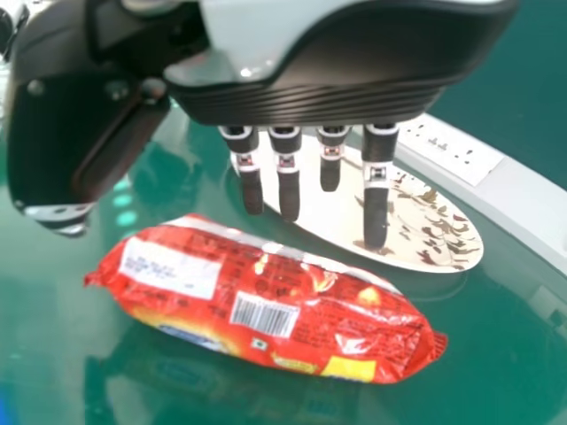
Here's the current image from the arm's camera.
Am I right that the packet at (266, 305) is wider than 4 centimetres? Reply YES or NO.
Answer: YES
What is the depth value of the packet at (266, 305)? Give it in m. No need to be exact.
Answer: 0.13 metres
